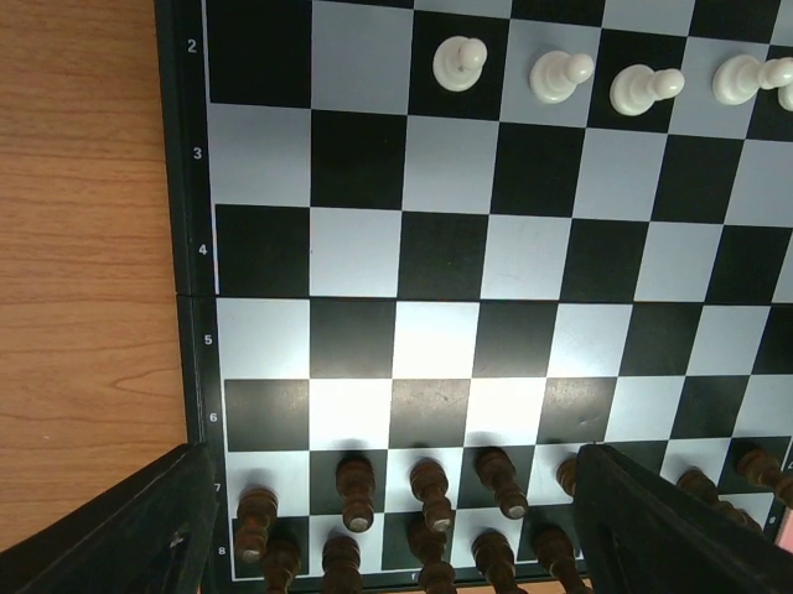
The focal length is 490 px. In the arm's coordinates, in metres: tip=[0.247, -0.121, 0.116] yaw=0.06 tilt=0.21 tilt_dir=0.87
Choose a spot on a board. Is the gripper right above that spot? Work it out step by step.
Board: pixel (436, 272)
Spot straight below the gripper: (361, 325)
Offset right in the image ≈ 0.028 m
Offset up in the image ≈ 0.019 m
Image right, in the arm's axes = (cos(yaw), sin(yaw)) = (cos(0.06), sin(0.06)) = (0.998, 0.060)
Image up, in the arm's axes = (-sin(yaw), cos(yaw)) = (-0.060, 0.998)
Move = offset right · image right + offset up · image up = 0.028 · (0.998, 0.060) + 0.019 · (-0.060, 0.998) = (0.027, 0.021) m
Target = tip + move = (0.247, -0.121) + (0.027, 0.021) = (0.274, -0.100) m
Distance to move = √(0.027² + 0.021²) = 0.034 m
Lined up (within 0.02 m)? 0.034 ≥ 0.02, so no
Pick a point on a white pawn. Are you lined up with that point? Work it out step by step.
White pawn: pixel (558, 73)
Spot straight below the gripper: (361, 325)
Offset right in the image ≈ 0.065 m
Offset up in the image ≈ 0.085 m
Image right, in the arm's axes = (cos(yaw), sin(yaw)) = (cos(0.06), sin(0.06)) = (0.998, 0.060)
Image up, in the arm's axes = (-sin(yaw), cos(yaw)) = (-0.060, 0.998)
Move = offset right · image right + offset up · image up = 0.065 · (0.998, 0.060) + 0.085 · (-0.060, 0.998) = (0.060, 0.089) m
Target = tip + move = (0.247, -0.121) + (0.060, 0.089) = (0.307, -0.032) m
Distance to move = √(0.060² + 0.089²) = 0.107 m
Lined up (within 0.02 m)? 0.107 ≥ 0.02, so no
